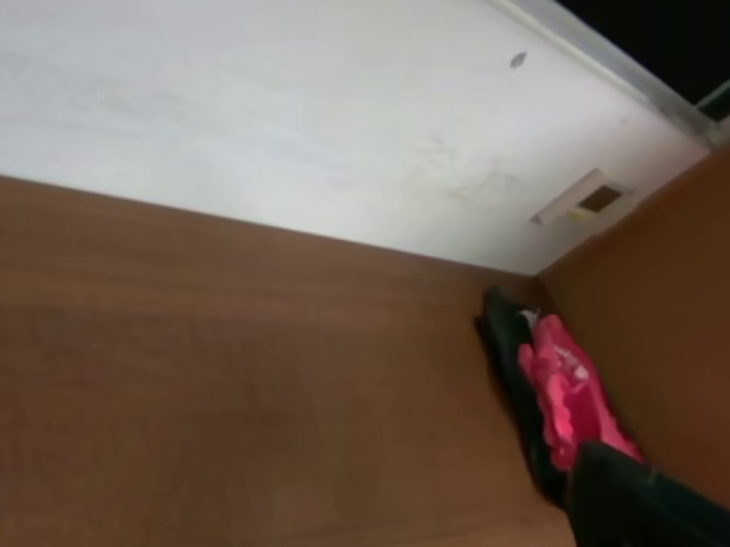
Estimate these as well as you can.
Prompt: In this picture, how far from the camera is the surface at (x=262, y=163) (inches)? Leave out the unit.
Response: 26.4

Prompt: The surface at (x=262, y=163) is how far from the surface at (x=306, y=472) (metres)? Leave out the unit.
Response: 0.338

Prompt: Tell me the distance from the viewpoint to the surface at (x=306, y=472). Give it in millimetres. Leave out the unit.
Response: 579

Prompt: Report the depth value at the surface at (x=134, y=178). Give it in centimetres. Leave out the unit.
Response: 60.8

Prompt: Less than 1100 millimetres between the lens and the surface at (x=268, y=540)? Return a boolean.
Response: true

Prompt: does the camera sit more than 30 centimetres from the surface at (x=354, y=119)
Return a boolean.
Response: true

